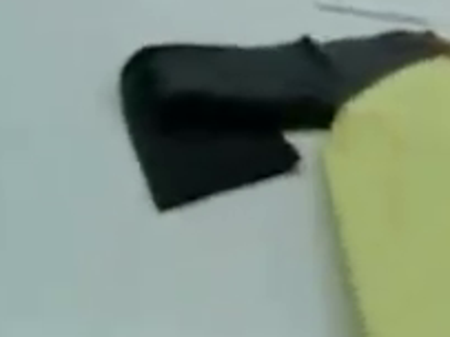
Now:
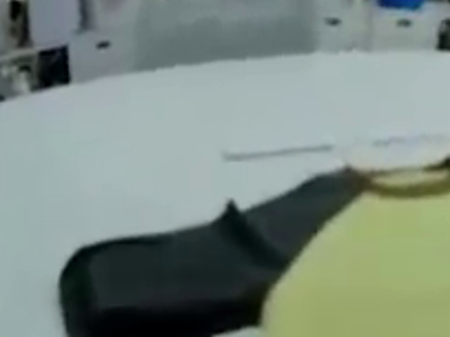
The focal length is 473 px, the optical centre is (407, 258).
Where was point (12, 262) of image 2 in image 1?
[79, 49]
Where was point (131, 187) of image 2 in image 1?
[214, 8]
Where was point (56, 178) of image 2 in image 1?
out of view
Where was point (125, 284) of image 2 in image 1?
[194, 72]
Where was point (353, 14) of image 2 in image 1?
out of view
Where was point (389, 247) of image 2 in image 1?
out of view
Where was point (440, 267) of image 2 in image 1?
out of view
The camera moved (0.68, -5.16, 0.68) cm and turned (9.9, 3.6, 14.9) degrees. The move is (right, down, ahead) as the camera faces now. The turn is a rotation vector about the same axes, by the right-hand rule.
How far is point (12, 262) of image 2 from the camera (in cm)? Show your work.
In image 1: (79, 49)
Lens distortion: too large to triangulate
Depth by eye ≈ 30.6 cm
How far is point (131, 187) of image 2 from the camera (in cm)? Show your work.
In image 1: (214, 8)
Lens distortion: too large to triangulate
Depth by eye ≈ 42.9 cm
